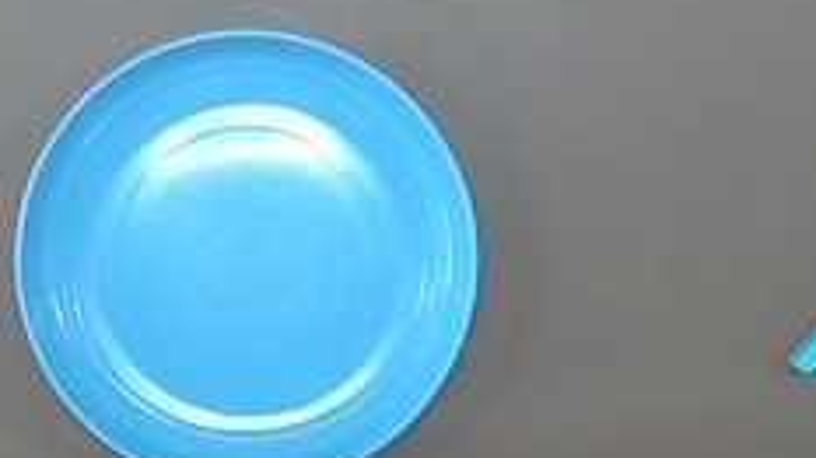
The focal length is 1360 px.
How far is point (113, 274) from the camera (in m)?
0.594
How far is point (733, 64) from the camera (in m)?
0.600
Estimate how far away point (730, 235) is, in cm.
60.4
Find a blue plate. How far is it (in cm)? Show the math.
Pixel: (246, 229)
Edges: (19, 260), (474, 260)
Size in the image = 474 - 19 = 455 px
Actual size ≈ 19.4 cm
Distance = focal length × actual size / size in the image = 1360 × 19.4 / 455 = 58.0 cm
